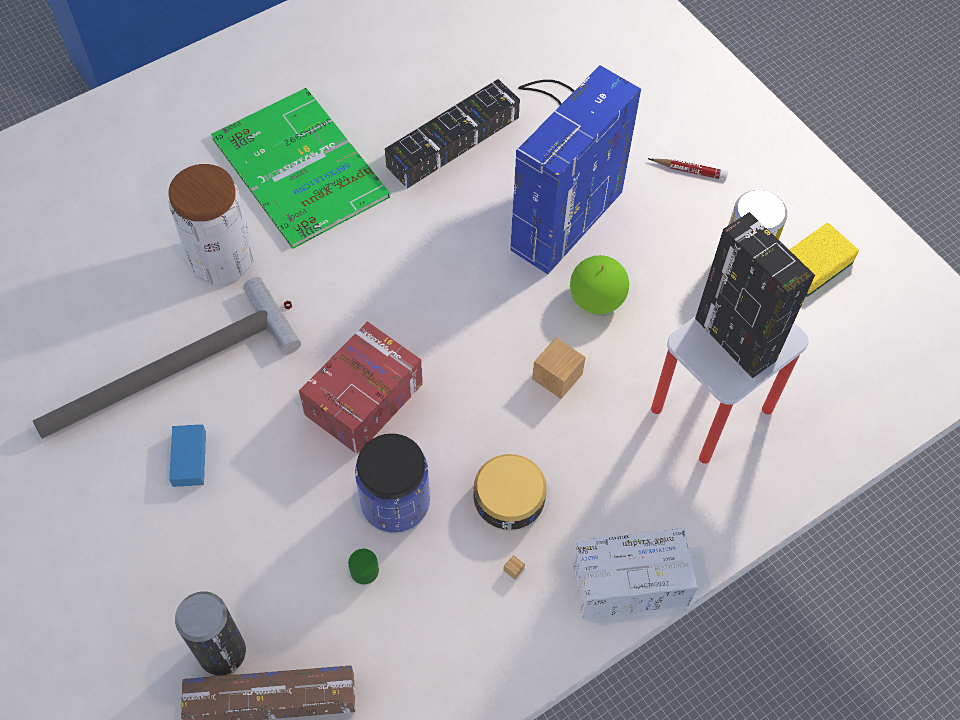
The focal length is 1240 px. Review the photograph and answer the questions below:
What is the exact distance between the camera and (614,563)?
53.63 inches

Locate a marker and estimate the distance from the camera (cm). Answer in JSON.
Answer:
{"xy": [692, 168], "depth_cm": 169.9}

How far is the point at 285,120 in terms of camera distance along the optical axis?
173.3cm

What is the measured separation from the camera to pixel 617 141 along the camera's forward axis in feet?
5.083

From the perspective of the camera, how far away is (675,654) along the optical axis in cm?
213.5

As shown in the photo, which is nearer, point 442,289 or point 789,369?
point 789,369

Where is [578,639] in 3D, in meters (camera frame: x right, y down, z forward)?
(0.110, 0.313, 1.385)

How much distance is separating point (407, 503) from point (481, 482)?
0.106 m

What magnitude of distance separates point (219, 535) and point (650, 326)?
0.596 m

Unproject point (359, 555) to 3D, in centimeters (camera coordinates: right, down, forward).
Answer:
(-13.7, 22.2, 140.2)

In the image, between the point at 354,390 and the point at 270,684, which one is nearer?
the point at 270,684

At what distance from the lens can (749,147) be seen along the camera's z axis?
173.4 centimetres

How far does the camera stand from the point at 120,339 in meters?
1.568

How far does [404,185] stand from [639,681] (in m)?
0.968

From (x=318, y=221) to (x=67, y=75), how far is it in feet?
4.576

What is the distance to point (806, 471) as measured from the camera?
1.490 meters

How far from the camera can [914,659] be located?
2136mm

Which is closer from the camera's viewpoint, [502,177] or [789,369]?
[789,369]
